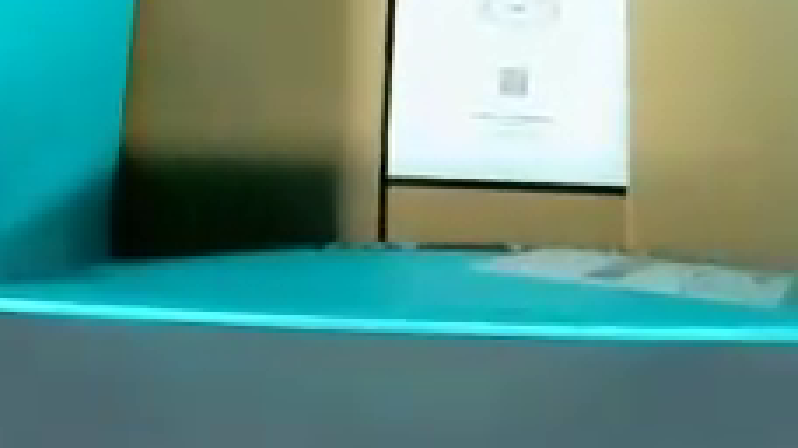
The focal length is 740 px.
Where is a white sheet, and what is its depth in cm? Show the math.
Position in the image: (505, 33)
Opposite edges: (393, 22), (624, 31)
Span in the image = sqrt((624 - 393)^2 + (31 - 22)^2) = 231 px
Actual span: about 11.2 cm
Depth = focal length * actual span / span in the image = 740 * 11.2 / 231 = 35.9 cm
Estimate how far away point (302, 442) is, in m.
0.351
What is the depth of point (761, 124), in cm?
34.5
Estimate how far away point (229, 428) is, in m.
0.351
